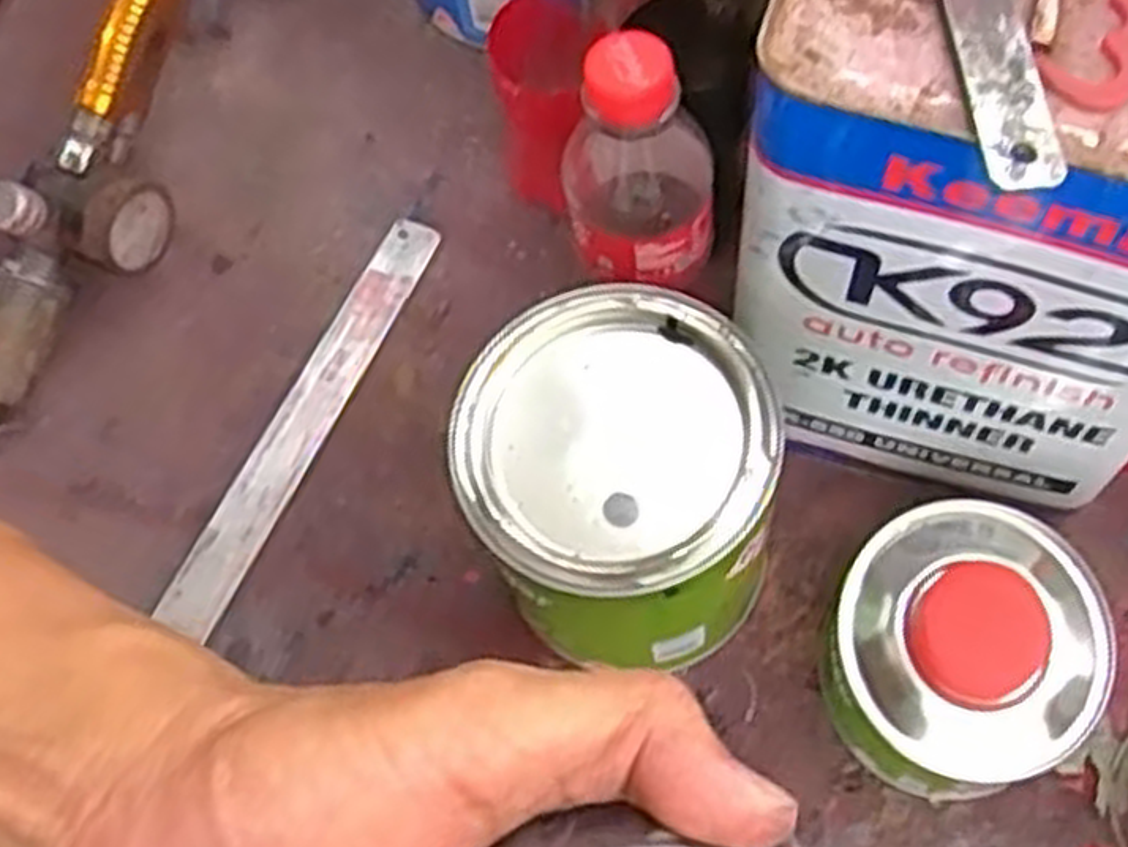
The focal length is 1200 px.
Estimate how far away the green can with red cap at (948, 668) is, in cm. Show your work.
Edge pixels: (968, 499), (968, 801)
Actual size ≈ 11.6 cm
Size in pixels = 801 − 499 = 302 px
Depth = focal length × actual size ÷ size in pixels = 1200 × 11.6 ÷ 302 = 46.1 cm
